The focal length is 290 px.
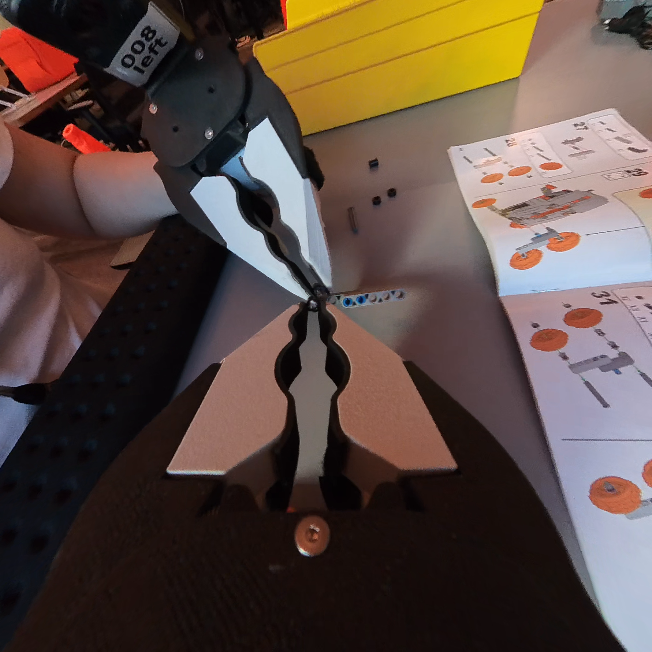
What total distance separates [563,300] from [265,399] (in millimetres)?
174

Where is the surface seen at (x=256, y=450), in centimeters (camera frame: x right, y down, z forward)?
(-1.6, 2.9, 6.7)

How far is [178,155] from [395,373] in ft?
0.596

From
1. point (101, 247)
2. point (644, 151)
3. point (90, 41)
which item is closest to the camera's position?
point (90, 41)

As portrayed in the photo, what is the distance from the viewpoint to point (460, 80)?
0.332 meters

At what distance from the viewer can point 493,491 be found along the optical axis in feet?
0.200

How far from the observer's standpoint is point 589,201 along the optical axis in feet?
0.619

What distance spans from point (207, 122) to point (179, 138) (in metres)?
0.021

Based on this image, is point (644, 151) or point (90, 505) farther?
point (644, 151)

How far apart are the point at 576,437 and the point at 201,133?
0.245m

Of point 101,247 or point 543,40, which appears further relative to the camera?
point 101,247

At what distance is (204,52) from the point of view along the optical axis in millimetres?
167

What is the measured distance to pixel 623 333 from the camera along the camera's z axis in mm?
146

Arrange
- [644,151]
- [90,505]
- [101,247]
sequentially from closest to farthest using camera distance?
[90,505], [644,151], [101,247]

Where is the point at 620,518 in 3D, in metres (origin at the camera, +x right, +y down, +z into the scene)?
(0.111, 0.073, 0.113)

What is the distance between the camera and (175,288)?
0.238 meters

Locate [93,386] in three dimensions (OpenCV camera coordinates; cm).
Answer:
(-16.1, 4.2, 19.8)

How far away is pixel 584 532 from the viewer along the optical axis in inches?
4.47

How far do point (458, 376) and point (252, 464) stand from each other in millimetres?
130

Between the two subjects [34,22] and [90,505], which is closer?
[90,505]

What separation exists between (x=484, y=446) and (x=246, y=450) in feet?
0.182

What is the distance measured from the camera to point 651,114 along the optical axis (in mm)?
241

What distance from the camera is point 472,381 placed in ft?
0.518
